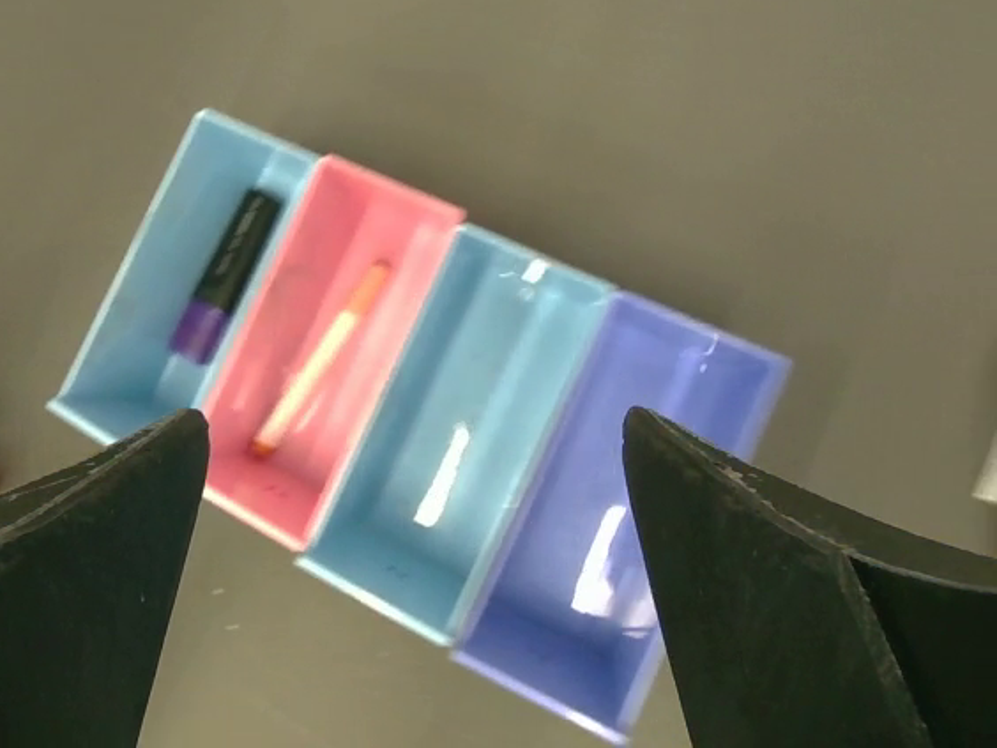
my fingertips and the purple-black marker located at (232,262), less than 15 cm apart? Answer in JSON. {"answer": false}
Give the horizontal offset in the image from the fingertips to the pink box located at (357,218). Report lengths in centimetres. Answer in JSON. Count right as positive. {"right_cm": -3.6}
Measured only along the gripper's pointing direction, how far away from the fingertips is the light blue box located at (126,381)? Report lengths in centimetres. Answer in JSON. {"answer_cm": 14.3}
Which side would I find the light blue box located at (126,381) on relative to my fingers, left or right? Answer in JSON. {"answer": "left"}
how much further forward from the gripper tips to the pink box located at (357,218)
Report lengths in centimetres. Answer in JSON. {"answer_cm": 21.3}
